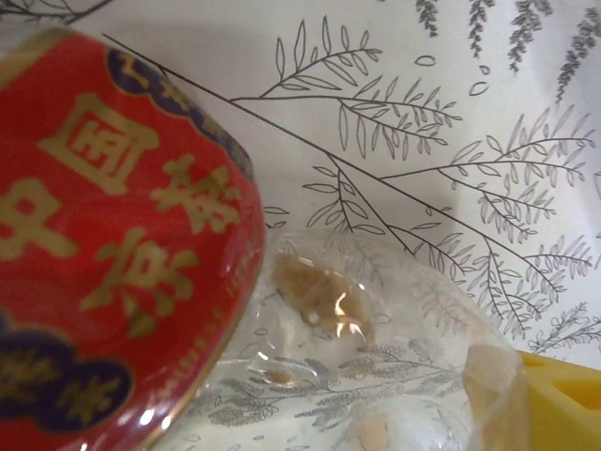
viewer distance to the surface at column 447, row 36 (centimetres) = 8
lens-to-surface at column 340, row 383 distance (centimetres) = 11
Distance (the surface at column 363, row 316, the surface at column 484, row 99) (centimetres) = 6
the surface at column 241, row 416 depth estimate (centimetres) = 11
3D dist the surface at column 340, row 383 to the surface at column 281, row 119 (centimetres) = 8
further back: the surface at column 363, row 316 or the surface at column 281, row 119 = surface at column 363, row 316
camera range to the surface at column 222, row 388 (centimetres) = 10
